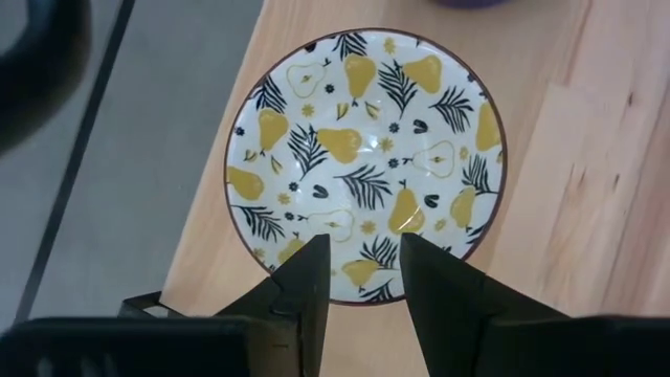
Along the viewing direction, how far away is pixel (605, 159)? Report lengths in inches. 12.2 inches
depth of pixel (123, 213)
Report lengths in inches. 53.2 inches
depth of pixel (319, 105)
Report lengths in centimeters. 17.6 centimeters
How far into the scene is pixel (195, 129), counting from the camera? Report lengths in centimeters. 130.2 centimeters
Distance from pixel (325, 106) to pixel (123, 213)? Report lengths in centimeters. 146.0 centimeters
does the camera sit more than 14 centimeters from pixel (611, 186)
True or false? True
